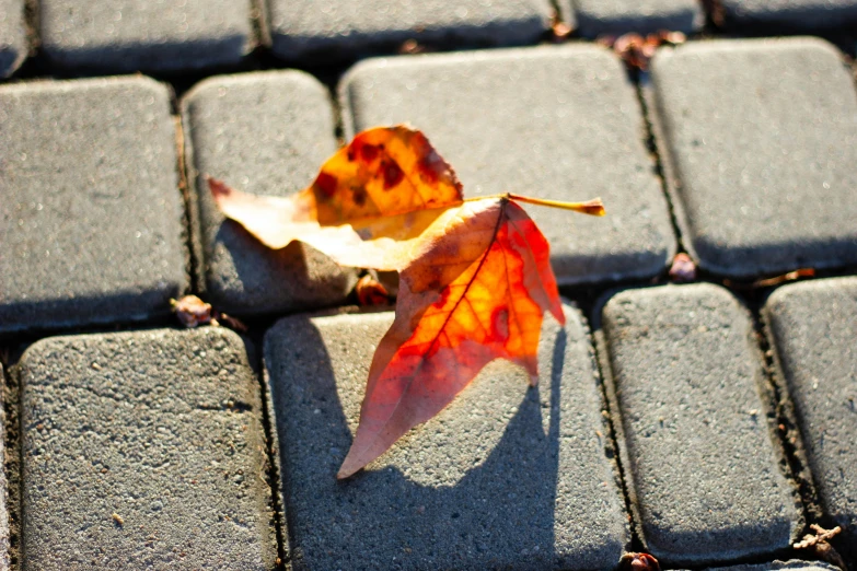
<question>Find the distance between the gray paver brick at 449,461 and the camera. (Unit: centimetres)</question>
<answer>About 40.2 cm</answer>
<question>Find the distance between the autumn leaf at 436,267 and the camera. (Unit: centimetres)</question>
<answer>About 38.4 cm</answer>
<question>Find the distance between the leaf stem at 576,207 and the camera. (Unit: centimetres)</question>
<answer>About 39.4 cm</answer>
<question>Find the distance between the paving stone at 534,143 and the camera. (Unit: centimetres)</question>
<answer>About 46.1 cm</answer>
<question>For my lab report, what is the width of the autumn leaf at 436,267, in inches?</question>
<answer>About 4.9 in</answer>
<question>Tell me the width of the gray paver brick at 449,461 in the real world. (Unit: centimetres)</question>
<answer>About 11.8 cm</answer>
